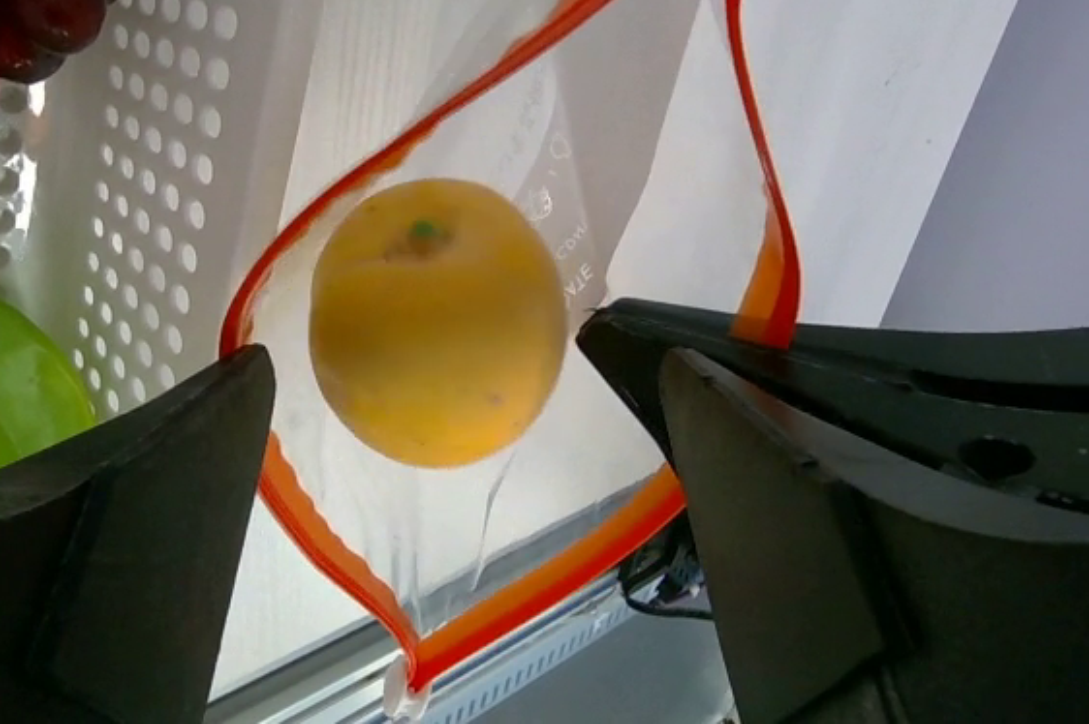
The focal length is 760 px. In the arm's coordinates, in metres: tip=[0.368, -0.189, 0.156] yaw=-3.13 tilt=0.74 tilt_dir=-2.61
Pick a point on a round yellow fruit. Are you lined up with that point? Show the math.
Round yellow fruit: pixel (438, 318)
Going straight down, the gripper lands at: (471, 364)
Error right in the picture ≈ -0.004 m
Error up in the picture ≈ 0.009 m
Picture right, in the arm's axes = (cos(yaw), sin(yaw)) = (cos(-3.13), sin(-3.13)) = (-1.000, -0.012)
Picture up, in the arm's axes = (-sin(yaw), cos(yaw)) = (0.012, -1.000)
Move = error right * picture right + error up * picture up = -0.004 * (-1.000, -0.012) + 0.009 * (0.012, -1.000) = (0.004, -0.009) m
New position = tip + move = (0.368, -0.189) + (0.004, -0.009) = (0.372, -0.198) m
Length of the move = sqrt(0.004^2 + (-0.009)^2) = 0.010 m
Lined up (within 0.02 m)? 0.010 < 0.02, so yes
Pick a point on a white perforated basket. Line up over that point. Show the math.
White perforated basket: pixel (169, 86)
Going straight down, the gripper lands at: (471, 364)
Error right in the picture ≈ -0.020 m
Error up in the picture ≈ 0.036 m
Picture right, in the arm's axes = (cos(yaw), sin(yaw)) = (cos(-3.13), sin(-3.13)) = (-1.000, -0.012)
Picture up, in the arm's axes = (-sin(yaw), cos(yaw)) = (0.012, -1.000)
Move = error right * picture right + error up * picture up = -0.020 * (-1.000, -0.012) + 0.036 * (0.012, -1.000) = (0.020, -0.036) m
New position = tip + move = (0.368, -0.189) + (0.020, -0.036) = (0.388, -0.225) m
Length of the move = sqrt(0.020^2 + (-0.036)^2) = 0.041 m
Already lined up (within 0.02 m)? 0.041 >= 0.02, so no
